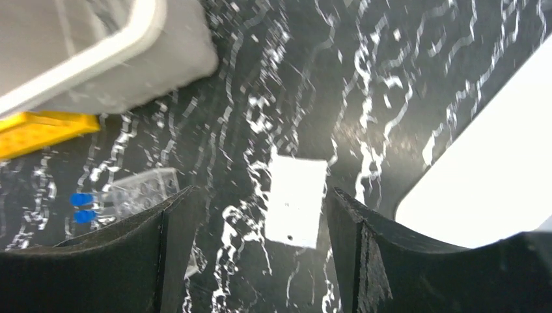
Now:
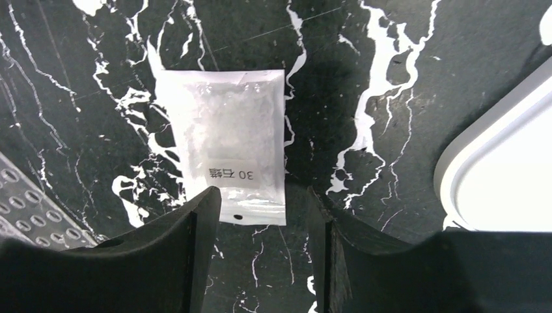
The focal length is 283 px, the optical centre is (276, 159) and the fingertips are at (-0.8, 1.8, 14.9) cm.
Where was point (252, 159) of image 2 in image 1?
[307, 202]
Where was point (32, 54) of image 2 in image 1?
[222, 143]
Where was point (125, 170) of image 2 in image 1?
[236, 203]
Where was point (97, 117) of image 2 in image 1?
[236, 172]
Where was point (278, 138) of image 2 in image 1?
[320, 192]
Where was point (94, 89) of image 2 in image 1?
[241, 159]
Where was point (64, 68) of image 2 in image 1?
[233, 150]
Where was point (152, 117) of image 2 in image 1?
[263, 176]
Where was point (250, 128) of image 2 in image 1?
[309, 184]
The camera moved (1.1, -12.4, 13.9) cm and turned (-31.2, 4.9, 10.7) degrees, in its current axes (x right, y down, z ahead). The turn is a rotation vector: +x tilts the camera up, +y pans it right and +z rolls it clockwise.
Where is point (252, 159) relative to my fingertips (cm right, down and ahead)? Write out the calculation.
Match in image 1: (307, 202)
Lens distortion: small
Corrected for the turn = (307, 202) rotated by (31.2, -4.9, -10.7) degrees = (276, 38)
Shift in y = 38 - 159 = -121 px
Pixels from centre = 38 - 159 = -121 px
Depth = (focal length * move down - pixels from centre * move ahead) / shift = (283 * (-12.4) - (-121) * 13.9) / (-121) = (-3509.2 - (-1681.9)) / (-121) = -1827.3 / (-121) = 15.1 cm
Right of the camera = (x - centre x) * depth / focal length = (252 - 276) * 15.1 / 283 = -1.3 cm
Down from the camera = (y - centre y) * depth / focal length = (159 - 159) * 15.1 / 283 = 0.0 cm
Offset = (right, down, depth) - fingertips = (-1.3, 0.0, 15.1) - (-0.8, 1.8, 14.9) = (-0.5, -1.8, 0.2) cm
Would closing now pinch that exact spot? maybe
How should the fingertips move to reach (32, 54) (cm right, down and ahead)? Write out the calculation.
Match in image 1: (222, 143)
Lens distortion: small
Corrected for the turn = (222, 143) rotated by (31.2, -4.9, -10.7) degrees = (163, -20)
Shift in x = 163 - 32 = 131 px
Pixels from centre = 163 - 276 = -113 px
Depth = (focal length * move right - pixels from centre * move ahead) / shift = (283 * 1.1 - (-113) * 13.9) / 131 = (311.3 - (-1570.7)) / 131 = 1882 / 131 = 14.4 cm
Right of the camera ≈ -12.6 cm
Down from the camera ≈ -5.4 cm
Offset = (right, down, depth) - fingertips = (-12.6, -5.4, 14.4) - (-0.8, 1.8, 14.9) = (-11.8, -7.2, -0.5) cm
Would closing now pinch that exact spot? no
